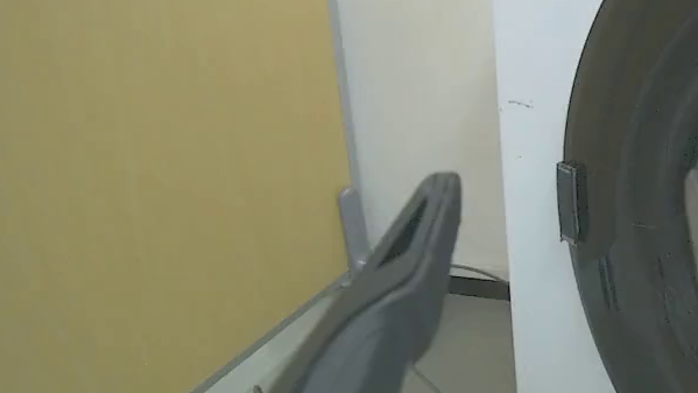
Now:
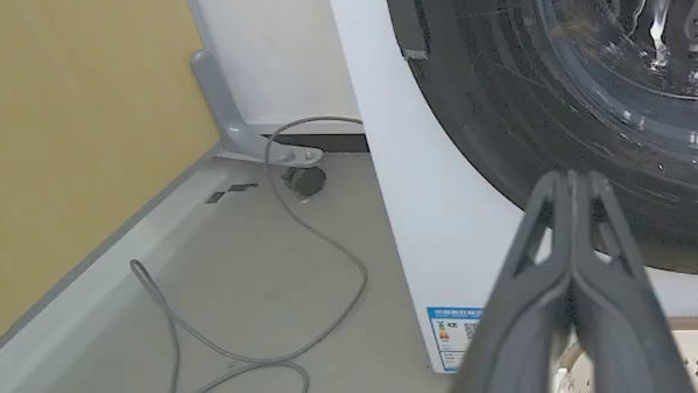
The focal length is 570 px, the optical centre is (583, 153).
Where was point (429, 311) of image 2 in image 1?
out of view
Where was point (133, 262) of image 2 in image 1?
[255, 387]
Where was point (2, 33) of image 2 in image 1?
[196, 165]
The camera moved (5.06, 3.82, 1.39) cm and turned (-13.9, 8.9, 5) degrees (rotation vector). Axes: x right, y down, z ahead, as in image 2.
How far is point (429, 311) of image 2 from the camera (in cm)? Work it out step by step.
Match in image 1: out of view, so can't triangulate
Depth by eye ≈ 60.3 cm
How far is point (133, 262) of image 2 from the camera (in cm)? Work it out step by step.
Match in image 1: (255, 387)
Lens distortion: too large to triangulate
Depth by eye ≈ 88.4 cm
